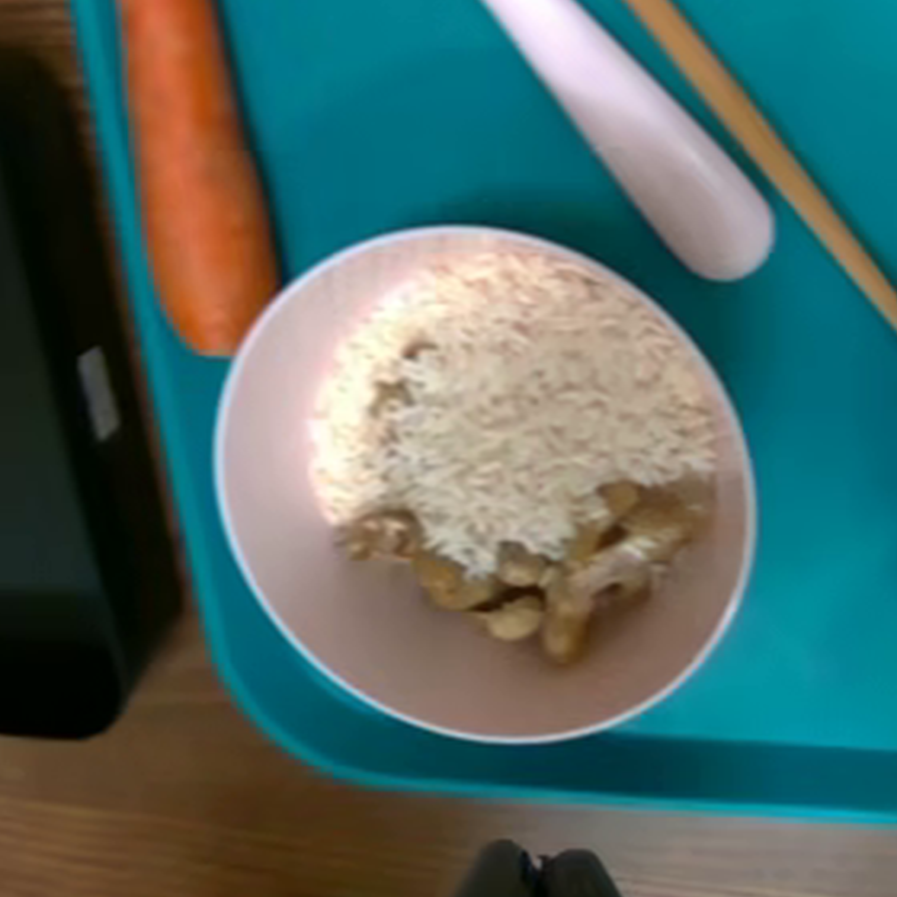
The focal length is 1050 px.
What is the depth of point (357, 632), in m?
0.26
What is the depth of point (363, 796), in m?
0.33
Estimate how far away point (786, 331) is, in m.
0.24
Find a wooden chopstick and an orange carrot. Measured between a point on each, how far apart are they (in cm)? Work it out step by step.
Wooden chopstick: pixel (834, 232), depth ≈ 22.5 cm
Orange carrot: pixel (200, 181), depth ≈ 23.2 cm
Gap across the image ≈ 14.0 cm
Depth gap = 23.2 − 22.5 = 0.7 cm
Total distance = √(gap across the image² + depth gap²) = √(14.0² + 0.7²) = 14.0 cm
